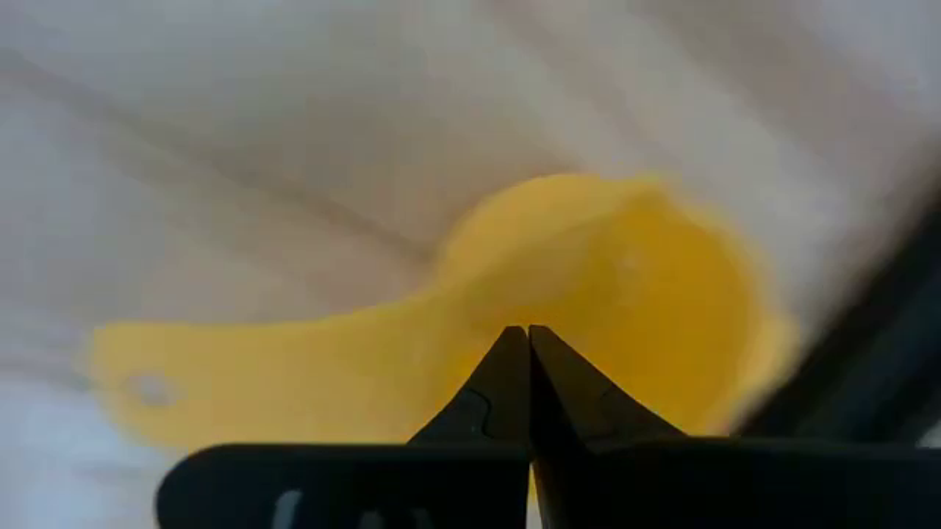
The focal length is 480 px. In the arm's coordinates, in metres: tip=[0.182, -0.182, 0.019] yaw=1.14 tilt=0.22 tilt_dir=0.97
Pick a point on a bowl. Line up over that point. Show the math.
Bowl: pixel (485, 300)
Where the gripper would land: (481, 278)
Error right in the image ≈ 0.001 m
Error up in the image ≈ -0.007 m
Image right, in the arm's axes = (cos(yaw), sin(yaw)) = (cos(1.14), sin(1.14)) = (0.418, 0.909)
Image up, in the arm's axes = (-sin(yaw), cos(yaw)) = (-0.909, 0.418)
Move = error right × image right + error up × image up = 0.001 × (0.418, 0.909) + (-0.007) × (-0.909, 0.418) = (0.007, -0.002) m
Goal = tip + move = (0.182, -0.182) + (0.007, -0.002) = (0.189, -0.184) m
Distance to move = √(0.007² + (-0.002)²) = 0.007 m
Lined up already (within 0.02 m)? 0.007 < 0.02, so yes
